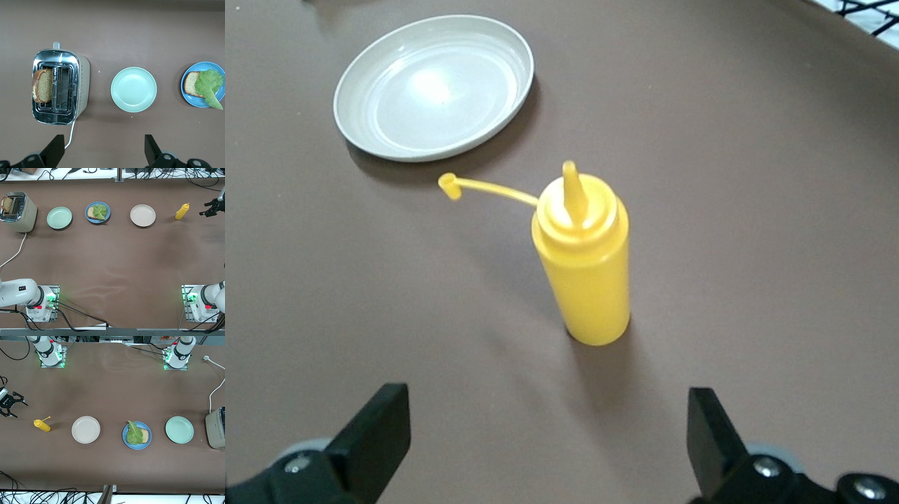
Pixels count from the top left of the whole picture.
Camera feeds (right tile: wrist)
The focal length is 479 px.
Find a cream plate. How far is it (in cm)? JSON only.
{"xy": [434, 87], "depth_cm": 48.7}
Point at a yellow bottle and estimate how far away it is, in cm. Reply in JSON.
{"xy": [583, 261], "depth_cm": 22.4}
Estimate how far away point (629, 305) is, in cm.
35.1
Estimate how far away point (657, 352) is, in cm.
33.4
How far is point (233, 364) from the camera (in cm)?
35.7
